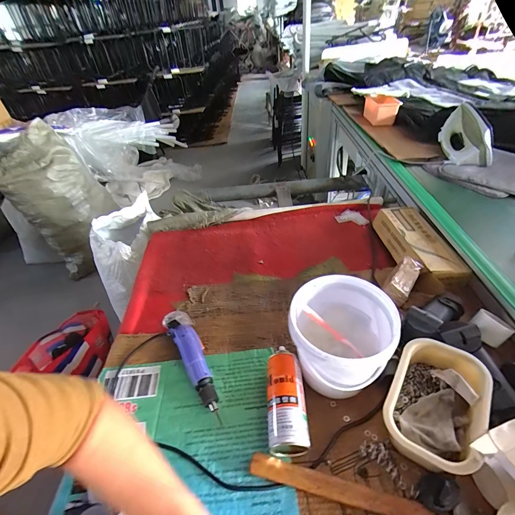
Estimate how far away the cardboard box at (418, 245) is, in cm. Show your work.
Edges: (382, 208), (448, 284)
Physical span ≈ 28.0 cm
Span in pixels = √((448 − 382)² + (284 − 208)²) = 101 px
Focal length ≈ 290 px
Distance = focal length × physical span ÷ span in pixels = 290 × 28.0 ÷ 101 = 80.4 cm
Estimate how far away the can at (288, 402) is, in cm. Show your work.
Edges: (283, 346), (290, 457)
Physical span ≈ 20.4 cm
Span in pixels = √((290 − 283)² + (457 − 346)²) = 111 px
Distance = focal length × physical span ÷ span in pixels = 290 × 20.4 ÷ 111 = 53.3 cm
